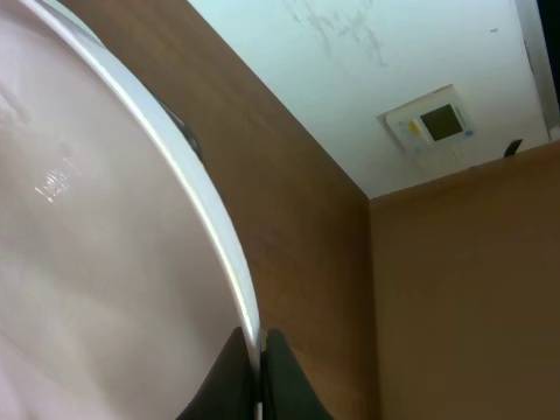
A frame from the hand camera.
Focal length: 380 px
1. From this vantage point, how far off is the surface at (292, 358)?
76 mm.
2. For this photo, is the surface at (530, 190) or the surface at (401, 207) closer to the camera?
The surface at (530, 190).
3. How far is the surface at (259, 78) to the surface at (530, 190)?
554 mm.
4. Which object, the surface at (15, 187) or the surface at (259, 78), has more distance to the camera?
The surface at (259, 78).
